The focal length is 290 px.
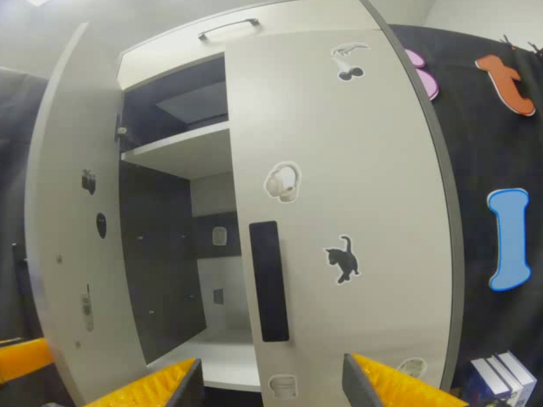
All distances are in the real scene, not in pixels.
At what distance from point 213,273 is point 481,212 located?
2.346ft

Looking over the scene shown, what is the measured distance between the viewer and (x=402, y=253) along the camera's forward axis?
28.9 cm

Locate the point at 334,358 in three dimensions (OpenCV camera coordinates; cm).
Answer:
(7.7, 20.7, 28.1)

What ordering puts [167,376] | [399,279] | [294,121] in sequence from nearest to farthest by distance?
[167,376]
[399,279]
[294,121]

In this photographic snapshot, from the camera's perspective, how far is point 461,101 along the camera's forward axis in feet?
2.034

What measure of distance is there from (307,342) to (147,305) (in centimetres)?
33.9

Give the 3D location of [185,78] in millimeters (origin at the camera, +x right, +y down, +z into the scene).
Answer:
(-165, -287, 488)

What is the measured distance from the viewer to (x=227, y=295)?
65.3cm

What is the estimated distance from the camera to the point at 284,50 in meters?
0.356

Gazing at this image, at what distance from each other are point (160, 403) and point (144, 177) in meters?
0.538

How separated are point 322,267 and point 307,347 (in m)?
0.113

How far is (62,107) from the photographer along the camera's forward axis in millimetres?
331

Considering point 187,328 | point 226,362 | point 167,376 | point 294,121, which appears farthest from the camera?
point 187,328

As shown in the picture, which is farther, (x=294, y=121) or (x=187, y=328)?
(x=187, y=328)

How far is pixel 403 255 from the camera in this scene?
0.288 meters

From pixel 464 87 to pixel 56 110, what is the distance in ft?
3.160

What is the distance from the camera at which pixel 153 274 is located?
515 mm

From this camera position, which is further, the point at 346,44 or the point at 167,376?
the point at 346,44

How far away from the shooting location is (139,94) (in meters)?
0.512

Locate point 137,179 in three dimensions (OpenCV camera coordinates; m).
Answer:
(-0.270, -0.062, 0.524)

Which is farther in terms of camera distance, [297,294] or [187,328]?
[187,328]

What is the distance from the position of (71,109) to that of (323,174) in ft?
1.349

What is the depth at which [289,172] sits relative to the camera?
32.4 centimetres
